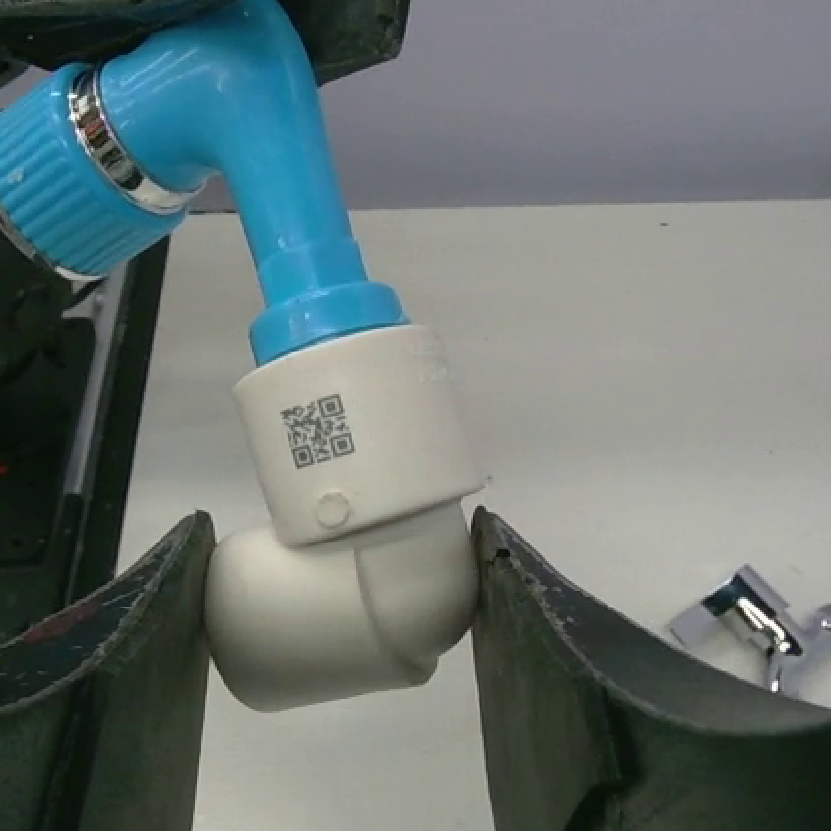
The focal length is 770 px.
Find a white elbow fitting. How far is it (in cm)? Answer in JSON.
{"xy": [337, 601], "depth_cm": 11.7}
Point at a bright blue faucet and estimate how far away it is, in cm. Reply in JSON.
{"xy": [91, 166], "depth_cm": 14.8}
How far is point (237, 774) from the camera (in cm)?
35.9
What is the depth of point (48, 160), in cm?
14.8
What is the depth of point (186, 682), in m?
0.108
